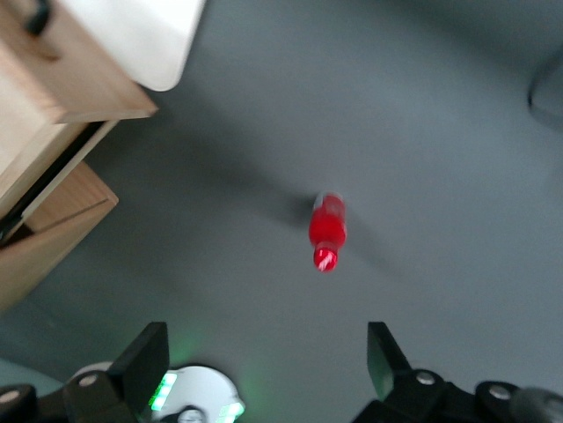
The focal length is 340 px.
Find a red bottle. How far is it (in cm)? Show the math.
Pixel: (326, 231)
Opposite edges: (309, 232), (347, 232)
Span in the image = 347 - 309 = 38 px
Real span: about 5.1 cm
Distance from the camera = focal length * real span / span in the image = 340 * 5.1 / 38 = 45.6 cm
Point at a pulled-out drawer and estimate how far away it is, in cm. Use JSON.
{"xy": [70, 78], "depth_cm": 28.3}
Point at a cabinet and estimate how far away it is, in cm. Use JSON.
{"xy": [53, 229], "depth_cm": 47.8}
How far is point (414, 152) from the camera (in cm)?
52.5
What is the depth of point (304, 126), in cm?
53.2
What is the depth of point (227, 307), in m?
0.678
